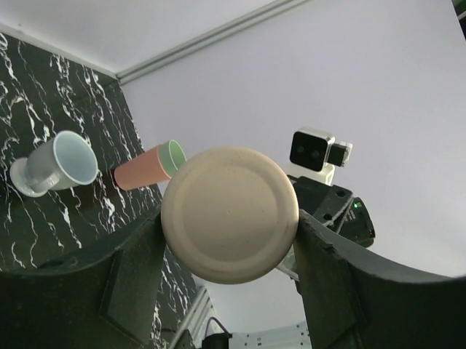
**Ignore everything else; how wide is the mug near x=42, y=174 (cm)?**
Roughly 7.0 cm.

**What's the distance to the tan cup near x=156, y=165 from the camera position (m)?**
Roughly 0.638 m.

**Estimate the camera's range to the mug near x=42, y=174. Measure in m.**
Somewhere near 0.399 m.

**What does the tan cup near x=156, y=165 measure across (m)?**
roughly 0.076 m

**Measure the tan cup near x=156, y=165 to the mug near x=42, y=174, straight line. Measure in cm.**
26.0 cm or so.

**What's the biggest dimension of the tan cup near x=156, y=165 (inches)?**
Looks like 7.0 in.

